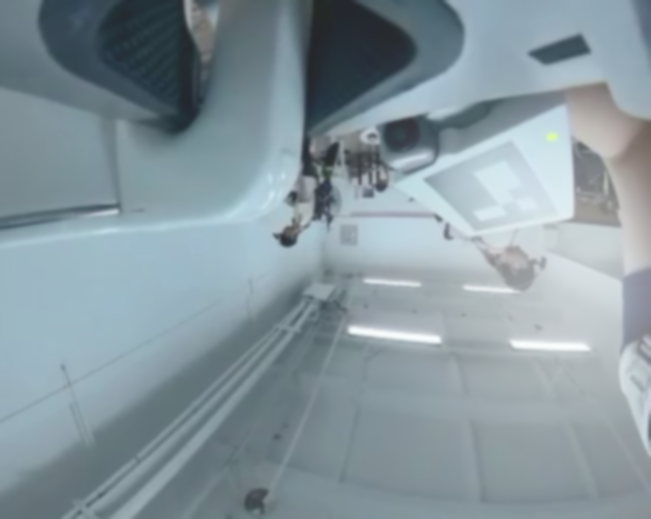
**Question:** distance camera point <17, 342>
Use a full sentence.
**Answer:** The estimated depth of point <17, 342> from the camera is 29.1 inches.

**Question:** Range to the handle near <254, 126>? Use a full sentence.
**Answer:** The handle near <254, 126> appears at a camera distance of 3.0 inches.

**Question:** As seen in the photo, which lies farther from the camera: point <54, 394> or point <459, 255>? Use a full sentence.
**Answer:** Of the pair point <54, 394> and point <459, 255>, the one farther out is point <459, 255>.

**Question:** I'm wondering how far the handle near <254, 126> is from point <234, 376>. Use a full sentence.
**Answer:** The actual distance between point <234, 376> and the handle near <254, 126> is close to 95.2 inches.

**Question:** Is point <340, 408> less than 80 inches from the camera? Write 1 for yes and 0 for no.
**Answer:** 0

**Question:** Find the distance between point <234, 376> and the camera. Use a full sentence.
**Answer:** From the viewpoint of this photo, point <234, 376> is 83.6 inches away.

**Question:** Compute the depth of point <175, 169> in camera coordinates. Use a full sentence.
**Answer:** Along the camera's viewing axis, point <175, 169> is 3.0 inches out.

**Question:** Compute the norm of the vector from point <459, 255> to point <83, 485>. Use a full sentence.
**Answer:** The actual distance between point <459, 255> and point <83, 485> is close to 246.1 inches.

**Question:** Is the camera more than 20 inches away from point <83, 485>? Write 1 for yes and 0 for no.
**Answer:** 1

